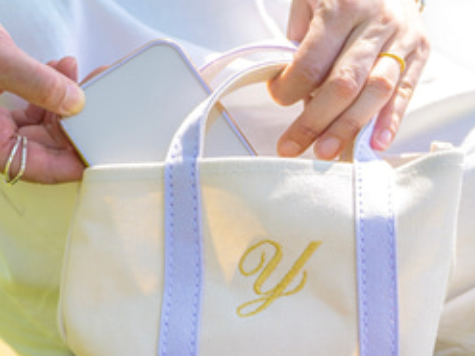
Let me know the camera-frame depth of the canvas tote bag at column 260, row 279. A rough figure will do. Roughly 1.12m from the viewpoint.
